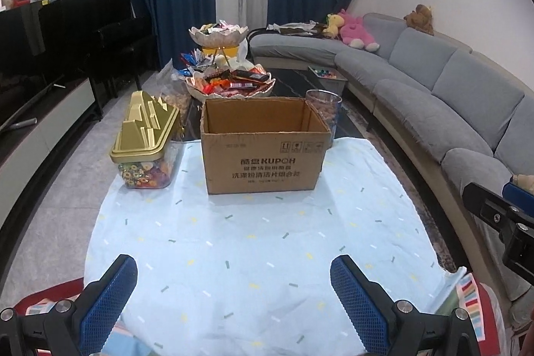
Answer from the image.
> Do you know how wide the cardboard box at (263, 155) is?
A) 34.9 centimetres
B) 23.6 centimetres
B) 23.6 centimetres
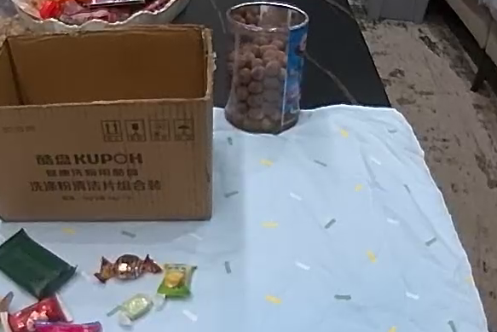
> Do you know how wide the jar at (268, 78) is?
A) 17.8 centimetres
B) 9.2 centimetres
B) 9.2 centimetres
